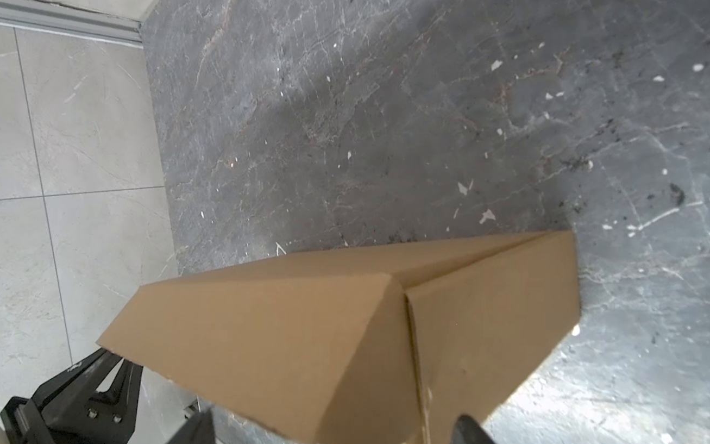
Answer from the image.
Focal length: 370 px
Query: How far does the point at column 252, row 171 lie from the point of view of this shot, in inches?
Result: It's roughly 17.3 in from the lens.
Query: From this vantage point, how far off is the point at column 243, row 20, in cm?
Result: About 41.1 cm from the camera.
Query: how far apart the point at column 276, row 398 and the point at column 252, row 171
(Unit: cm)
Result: It comes to 36.8 cm.
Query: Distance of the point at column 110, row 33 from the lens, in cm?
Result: The point at column 110, row 33 sits about 63.8 cm away.
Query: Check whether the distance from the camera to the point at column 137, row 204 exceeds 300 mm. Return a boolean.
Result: True
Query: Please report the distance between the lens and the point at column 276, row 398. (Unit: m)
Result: The depth is 0.103 m.
